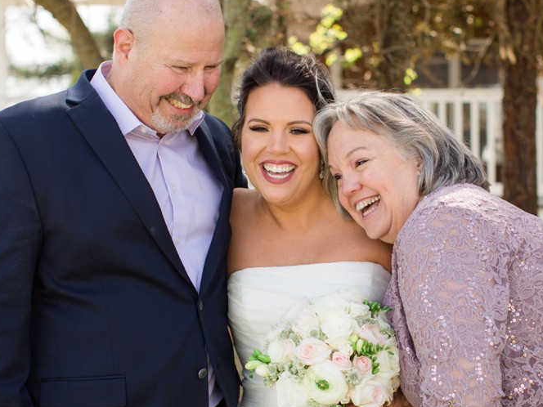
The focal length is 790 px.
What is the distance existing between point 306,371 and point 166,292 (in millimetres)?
575

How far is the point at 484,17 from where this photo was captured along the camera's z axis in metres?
9.46

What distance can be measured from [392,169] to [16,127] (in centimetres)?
137

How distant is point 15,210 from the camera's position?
2.62 metres

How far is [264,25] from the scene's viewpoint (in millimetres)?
8353

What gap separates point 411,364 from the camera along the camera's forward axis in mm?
2773

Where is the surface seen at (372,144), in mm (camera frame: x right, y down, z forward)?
(390, -229, 3056)

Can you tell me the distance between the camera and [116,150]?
2816 mm

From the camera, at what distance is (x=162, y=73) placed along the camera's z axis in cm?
292

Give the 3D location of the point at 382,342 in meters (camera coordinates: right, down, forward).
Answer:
(0.39, 0.49, 2.79)

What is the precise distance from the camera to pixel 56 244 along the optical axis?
2706mm

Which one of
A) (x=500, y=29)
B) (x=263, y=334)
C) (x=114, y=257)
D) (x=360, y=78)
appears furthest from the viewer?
(x=360, y=78)

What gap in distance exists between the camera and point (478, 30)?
1118 centimetres

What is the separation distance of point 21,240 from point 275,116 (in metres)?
1.21

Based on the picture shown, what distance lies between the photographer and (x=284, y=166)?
3.34m

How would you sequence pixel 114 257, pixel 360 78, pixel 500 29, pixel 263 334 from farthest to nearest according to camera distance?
pixel 360 78 > pixel 500 29 > pixel 263 334 > pixel 114 257

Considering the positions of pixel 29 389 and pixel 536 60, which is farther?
pixel 536 60

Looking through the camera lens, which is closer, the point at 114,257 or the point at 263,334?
the point at 114,257

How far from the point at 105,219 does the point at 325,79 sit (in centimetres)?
125

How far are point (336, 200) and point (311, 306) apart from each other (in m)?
0.60

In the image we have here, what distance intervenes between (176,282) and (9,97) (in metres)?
8.41

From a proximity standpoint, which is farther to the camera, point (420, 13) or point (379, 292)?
point (420, 13)

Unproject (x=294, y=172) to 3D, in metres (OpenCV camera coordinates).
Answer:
(0.10, -0.13, 3.35)
